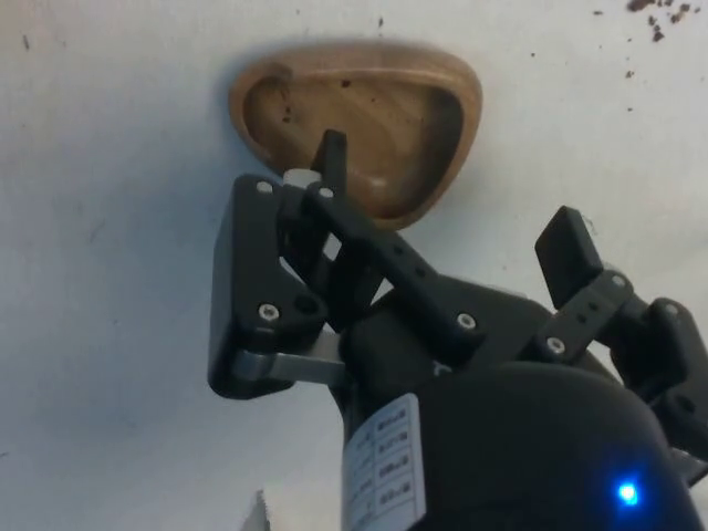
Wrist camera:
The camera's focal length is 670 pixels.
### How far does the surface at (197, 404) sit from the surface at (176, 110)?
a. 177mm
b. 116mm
a

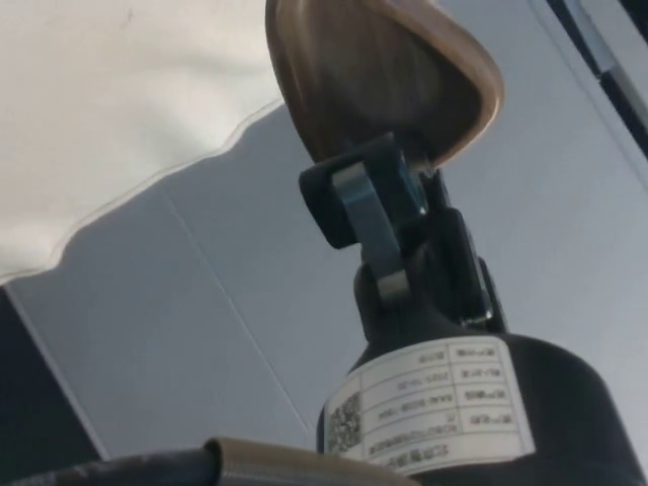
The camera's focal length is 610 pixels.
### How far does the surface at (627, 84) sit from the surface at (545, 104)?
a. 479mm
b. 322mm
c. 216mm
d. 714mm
b

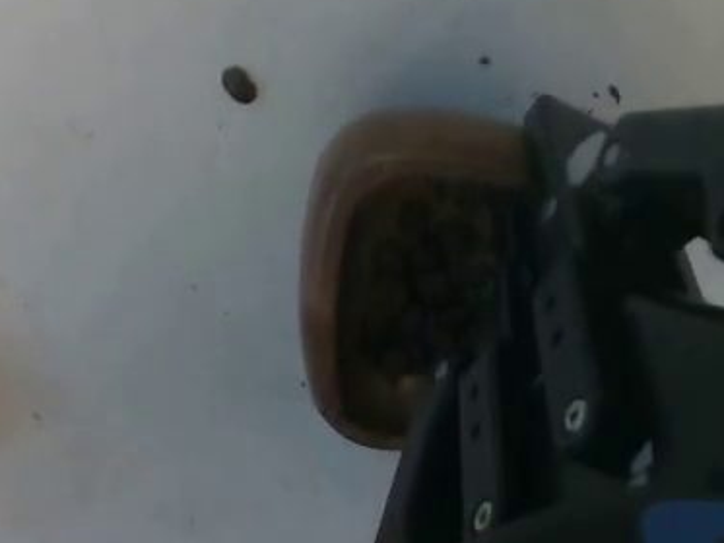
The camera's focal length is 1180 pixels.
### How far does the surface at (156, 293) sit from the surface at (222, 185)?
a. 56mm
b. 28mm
a

